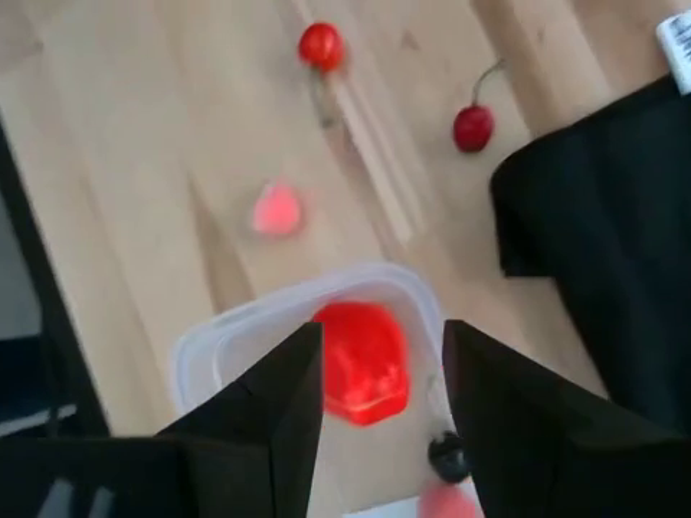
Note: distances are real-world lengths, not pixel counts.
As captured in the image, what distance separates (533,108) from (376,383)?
165 mm

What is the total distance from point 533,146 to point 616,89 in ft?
0.204

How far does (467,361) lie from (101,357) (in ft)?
0.962

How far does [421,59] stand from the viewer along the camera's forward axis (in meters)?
0.263

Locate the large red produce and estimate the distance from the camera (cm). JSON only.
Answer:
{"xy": [359, 359], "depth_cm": 21.2}

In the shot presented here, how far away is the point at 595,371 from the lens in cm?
24.0

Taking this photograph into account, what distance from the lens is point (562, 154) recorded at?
8.59 inches

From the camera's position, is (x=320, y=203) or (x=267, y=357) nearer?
(x=267, y=357)

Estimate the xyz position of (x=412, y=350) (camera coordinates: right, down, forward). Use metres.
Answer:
(0.037, 0.051, 0.261)

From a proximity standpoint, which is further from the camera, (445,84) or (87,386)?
(87,386)

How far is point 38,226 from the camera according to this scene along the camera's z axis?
1.062ft

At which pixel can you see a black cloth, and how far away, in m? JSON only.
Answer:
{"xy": [655, 216], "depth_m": 0.221}

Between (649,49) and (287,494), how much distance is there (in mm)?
272

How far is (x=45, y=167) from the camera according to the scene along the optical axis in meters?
0.324

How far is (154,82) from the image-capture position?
30.4 cm

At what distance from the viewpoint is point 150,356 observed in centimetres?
30.2

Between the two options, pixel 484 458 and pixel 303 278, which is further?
pixel 303 278

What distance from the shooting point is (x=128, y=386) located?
1.001ft

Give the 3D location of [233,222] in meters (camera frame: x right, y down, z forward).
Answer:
(-0.069, -0.023, 0.289)
